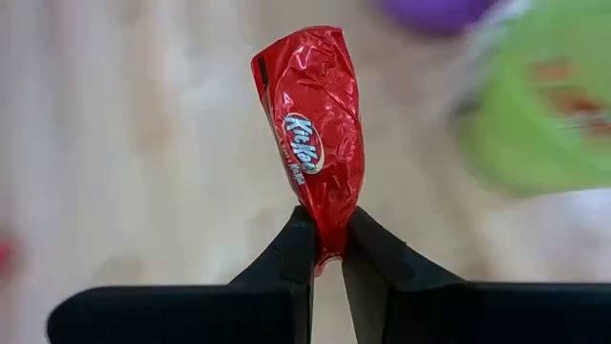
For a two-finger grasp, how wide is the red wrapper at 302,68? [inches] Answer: 1.0 in.
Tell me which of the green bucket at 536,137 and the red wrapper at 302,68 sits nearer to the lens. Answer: The red wrapper.
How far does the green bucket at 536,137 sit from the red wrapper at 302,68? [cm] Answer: 18.9 cm.
